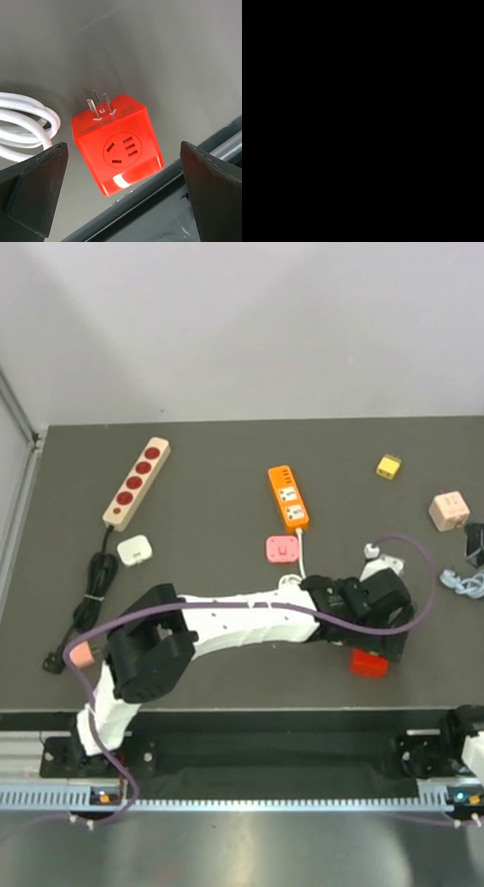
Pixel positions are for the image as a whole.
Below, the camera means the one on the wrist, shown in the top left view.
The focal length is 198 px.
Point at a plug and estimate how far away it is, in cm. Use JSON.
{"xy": [119, 152], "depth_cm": 15.1}
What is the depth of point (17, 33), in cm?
16.1
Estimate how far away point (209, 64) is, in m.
0.22
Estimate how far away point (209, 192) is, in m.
0.10
